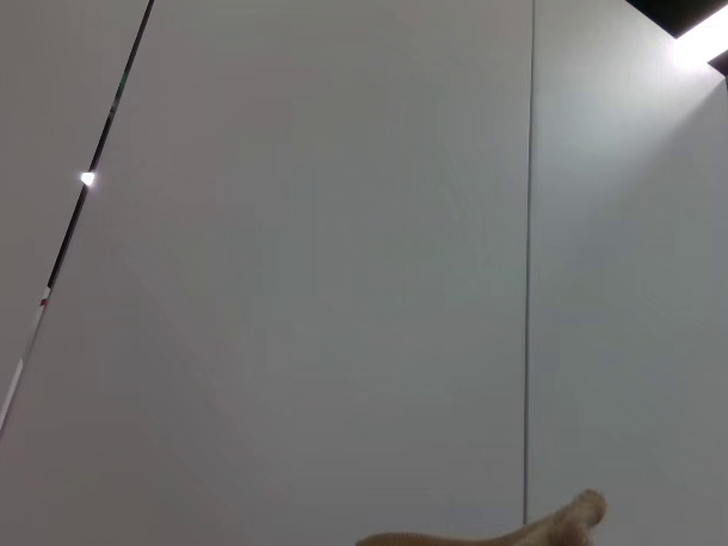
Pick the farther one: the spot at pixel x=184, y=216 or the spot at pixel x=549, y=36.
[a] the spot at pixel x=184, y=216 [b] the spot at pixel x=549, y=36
[b] the spot at pixel x=549, y=36

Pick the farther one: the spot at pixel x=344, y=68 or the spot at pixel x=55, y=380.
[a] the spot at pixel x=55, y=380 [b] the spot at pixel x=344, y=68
[b] the spot at pixel x=344, y=68

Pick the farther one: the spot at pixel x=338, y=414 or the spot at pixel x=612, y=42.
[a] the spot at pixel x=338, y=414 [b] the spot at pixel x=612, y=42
[b] the spot at pixel x=612, y=42

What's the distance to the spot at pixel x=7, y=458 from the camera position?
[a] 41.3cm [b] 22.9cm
[a] 41.3cm

